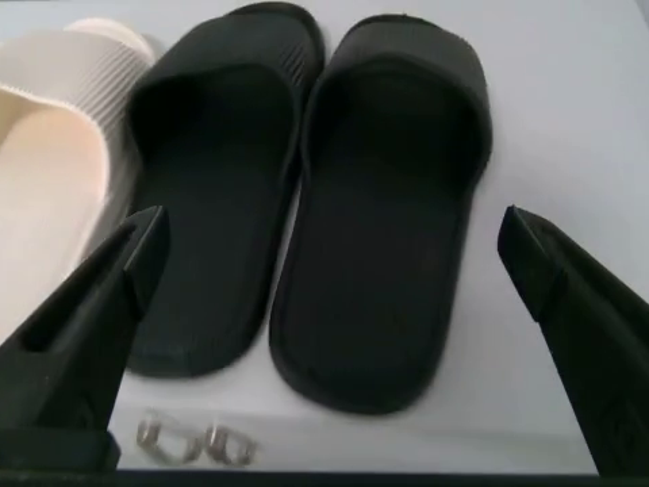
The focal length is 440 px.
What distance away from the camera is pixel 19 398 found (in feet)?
0.21

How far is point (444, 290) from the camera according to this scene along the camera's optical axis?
224 millimetres

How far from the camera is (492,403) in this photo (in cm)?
20.0

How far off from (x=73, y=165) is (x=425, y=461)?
231 mm

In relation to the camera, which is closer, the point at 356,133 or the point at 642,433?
the point at 642,433

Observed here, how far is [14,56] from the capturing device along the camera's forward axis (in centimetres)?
24.9

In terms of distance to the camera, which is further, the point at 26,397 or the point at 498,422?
the point at 498,422

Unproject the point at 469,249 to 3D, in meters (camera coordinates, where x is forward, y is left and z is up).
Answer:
(0.240, -0.078, -0.003)

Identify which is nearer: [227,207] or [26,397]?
[26,397]

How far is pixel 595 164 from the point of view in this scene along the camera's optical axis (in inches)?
10.67

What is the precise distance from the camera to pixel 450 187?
254 millimetres

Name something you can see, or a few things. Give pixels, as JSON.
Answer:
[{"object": "black slippers", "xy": [371, 203]}]

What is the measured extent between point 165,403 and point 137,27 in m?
0.30

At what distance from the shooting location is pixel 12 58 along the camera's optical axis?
248 millimetres

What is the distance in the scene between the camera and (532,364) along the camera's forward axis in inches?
8.17

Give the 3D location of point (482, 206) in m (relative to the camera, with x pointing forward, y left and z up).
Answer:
(0.255, -0.090, 0.021)

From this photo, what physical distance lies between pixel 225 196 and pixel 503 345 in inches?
6.49

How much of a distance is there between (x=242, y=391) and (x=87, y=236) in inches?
4.51
